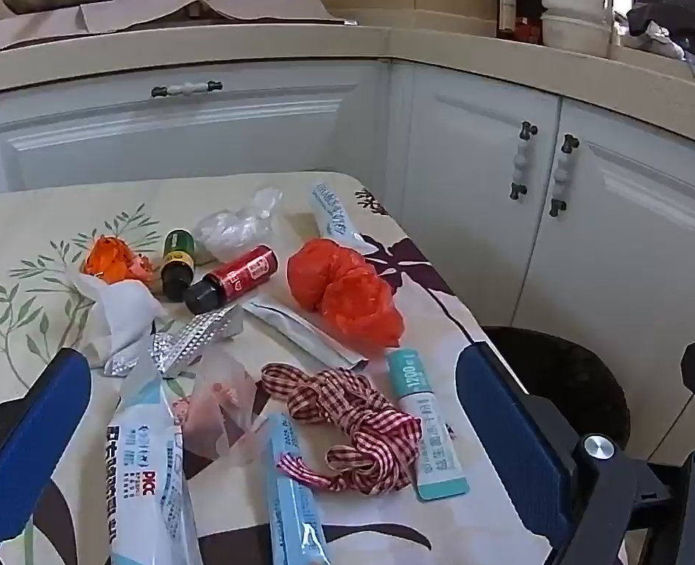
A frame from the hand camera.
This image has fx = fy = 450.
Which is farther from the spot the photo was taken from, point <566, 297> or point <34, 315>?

point <566, 297>

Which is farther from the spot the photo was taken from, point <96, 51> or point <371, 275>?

point <96, 51>

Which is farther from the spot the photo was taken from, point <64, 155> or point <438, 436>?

point <64, 155>

